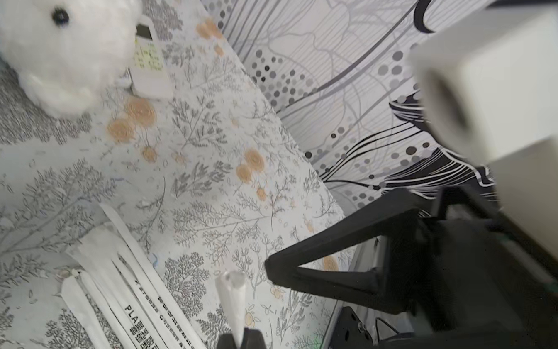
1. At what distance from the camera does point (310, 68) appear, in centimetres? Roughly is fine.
The camera is 56 centimetres from point (310, 68).
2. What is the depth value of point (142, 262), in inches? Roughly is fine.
I'd say 10 inches.
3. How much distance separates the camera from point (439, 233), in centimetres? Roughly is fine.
The depth is 14 centimetres.
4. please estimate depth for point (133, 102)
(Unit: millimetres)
About 321 millimetres.
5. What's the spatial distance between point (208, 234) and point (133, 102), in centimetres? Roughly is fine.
I get 18 centimetres.
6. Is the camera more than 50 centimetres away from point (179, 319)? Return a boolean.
false
